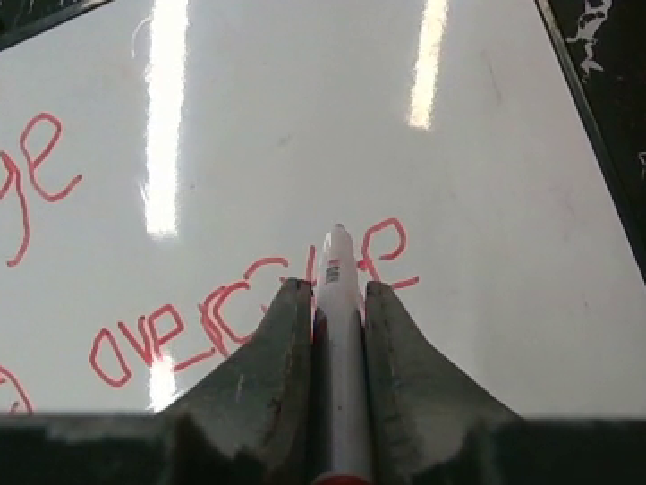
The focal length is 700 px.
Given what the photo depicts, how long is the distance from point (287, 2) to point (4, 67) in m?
0.128

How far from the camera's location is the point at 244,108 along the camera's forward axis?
0.959 feet

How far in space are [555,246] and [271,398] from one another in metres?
0.207

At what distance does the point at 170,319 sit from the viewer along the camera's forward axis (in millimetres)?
313

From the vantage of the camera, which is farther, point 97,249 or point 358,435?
point 97,249

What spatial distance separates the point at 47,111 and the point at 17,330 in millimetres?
99

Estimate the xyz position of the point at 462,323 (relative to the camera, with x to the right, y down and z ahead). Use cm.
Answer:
(5.6, 3.2, 28.1)

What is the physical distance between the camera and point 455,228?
10.91 inches

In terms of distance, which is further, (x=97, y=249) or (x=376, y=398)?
(x=97, y=249)

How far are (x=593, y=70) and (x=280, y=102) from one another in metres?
0.208

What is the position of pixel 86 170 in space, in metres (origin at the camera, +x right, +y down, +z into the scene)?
(-0.103, -0.032, 0.310)

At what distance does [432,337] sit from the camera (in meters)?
0.285

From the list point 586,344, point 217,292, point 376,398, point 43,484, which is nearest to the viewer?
point 43,484

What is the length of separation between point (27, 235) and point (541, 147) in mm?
225

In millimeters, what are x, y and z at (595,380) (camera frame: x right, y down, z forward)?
(106, 54, 272)

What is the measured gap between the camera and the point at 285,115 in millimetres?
288

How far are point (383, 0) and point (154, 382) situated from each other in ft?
0.625

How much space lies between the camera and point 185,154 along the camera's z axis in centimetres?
30.1

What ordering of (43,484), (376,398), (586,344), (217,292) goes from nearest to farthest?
(43,484)
(376,398)
(586,344)
(217,292)

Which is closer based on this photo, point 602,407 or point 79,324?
point 602,407

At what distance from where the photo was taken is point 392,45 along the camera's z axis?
0.274 m

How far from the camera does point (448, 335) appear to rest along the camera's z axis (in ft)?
0.931

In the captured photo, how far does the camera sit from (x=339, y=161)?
28.5cm
